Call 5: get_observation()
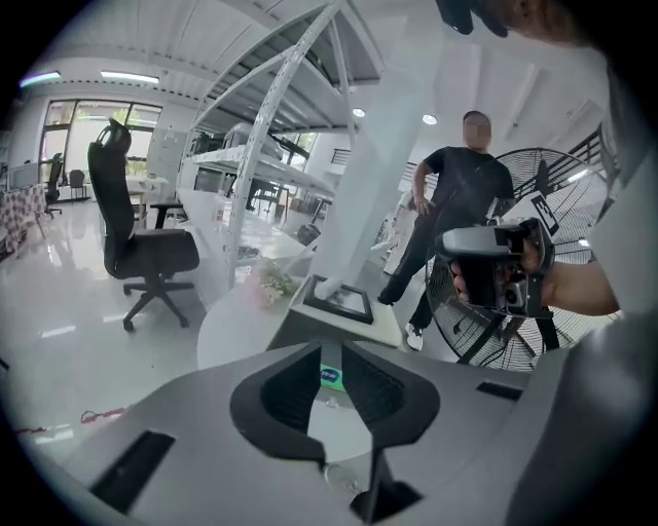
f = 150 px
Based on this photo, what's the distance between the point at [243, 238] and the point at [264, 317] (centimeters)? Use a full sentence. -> The distance separating the point at [243, 238] and the point at [264, 317] is roughly 67.7 cm.
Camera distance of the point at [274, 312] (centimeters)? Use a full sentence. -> In this image, the depth of the point at [274, 312] is roughly 31.8 cm.
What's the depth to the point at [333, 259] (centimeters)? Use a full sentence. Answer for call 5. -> Measured from the camera, the point at [333, 259] is 80.1 cm away.
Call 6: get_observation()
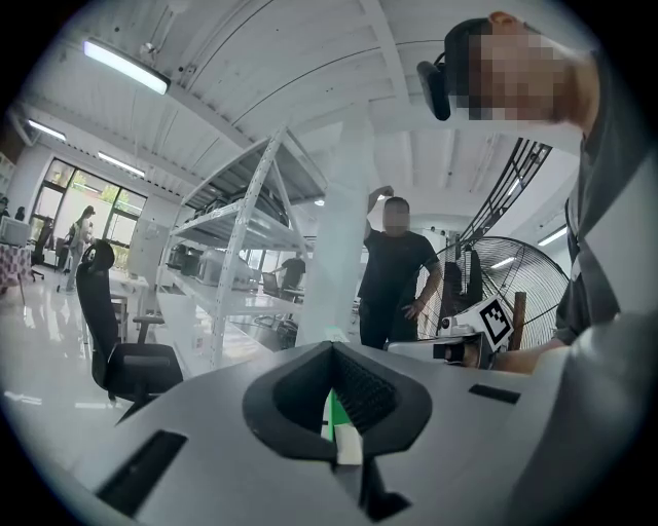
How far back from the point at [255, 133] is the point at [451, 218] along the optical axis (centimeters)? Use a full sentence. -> The camera's distance to the point at [451, 218] is greater than its distance to the point at [255, 133] by 372.5 cm.
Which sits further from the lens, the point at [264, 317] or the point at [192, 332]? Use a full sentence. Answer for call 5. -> Comparing the point at [264, 317] and the point at [192, 332], the more distant object is the point at [192, 332].
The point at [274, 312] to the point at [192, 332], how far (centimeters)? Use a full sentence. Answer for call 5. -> The direct distance between the point at [274, 312] and the point at [192, 332] works out to 85.7 cm.
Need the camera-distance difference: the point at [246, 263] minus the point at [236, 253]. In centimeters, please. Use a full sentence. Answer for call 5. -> Depth-wise, the point at [246, 263] exceeds the point at [236, 253] by 11.6 cm.
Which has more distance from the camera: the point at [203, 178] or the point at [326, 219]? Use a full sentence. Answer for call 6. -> Of the pair the point at [326, 219] and the point at [203, 178], the one farther out is the point at [203, 178].
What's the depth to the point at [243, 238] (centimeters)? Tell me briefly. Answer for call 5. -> The point at [243, 238] sits 82.2 cm from the camera.
